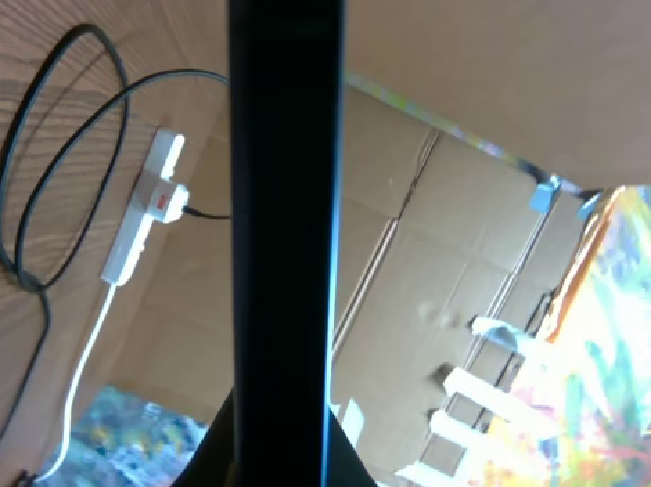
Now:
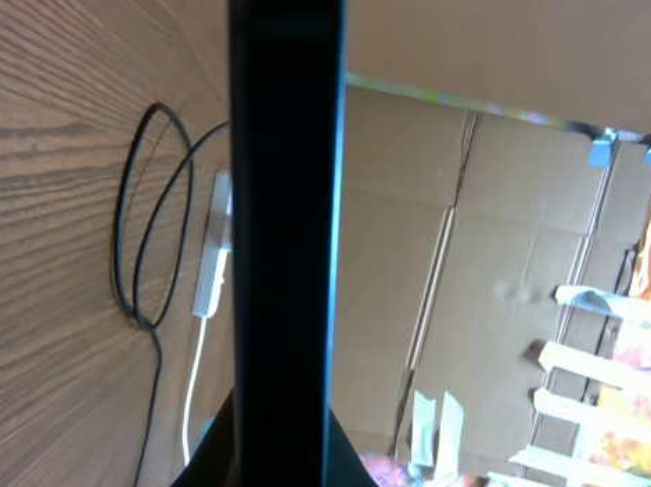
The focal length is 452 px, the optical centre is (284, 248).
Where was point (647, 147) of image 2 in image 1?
[582, 201]
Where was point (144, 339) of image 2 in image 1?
[28, 301]
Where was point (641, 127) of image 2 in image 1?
[582, 181]
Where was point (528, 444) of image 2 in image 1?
[417, 460]
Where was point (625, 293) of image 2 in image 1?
[533, 334]
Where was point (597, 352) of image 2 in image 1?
[497, 384]
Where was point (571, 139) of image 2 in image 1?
[519, 178]
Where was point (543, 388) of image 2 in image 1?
[442, 410]
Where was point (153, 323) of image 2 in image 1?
[43, 283]
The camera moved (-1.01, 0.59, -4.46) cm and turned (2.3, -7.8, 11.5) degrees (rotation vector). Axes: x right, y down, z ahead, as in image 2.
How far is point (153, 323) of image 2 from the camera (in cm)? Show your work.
Same point in image 1: (43, 283)
Lens distortion: small
With the camera's turn undone = (43, 283) rotated by (-2.3, 7.8, -11.5) degrees = (128, 338)
Parallax in x = 128 - 153 = -25 px
Pixels from centre = 128 - 284 = -156 px
Depth = (focal length * move right - pixels from centre * move ahead) / parallax = (452 * (-1.01) - (-156) * (-4.46)) / (-25) = (-456.52 - 695.76) / (-25) = -1152.28 / (-25) = 46.1 cm
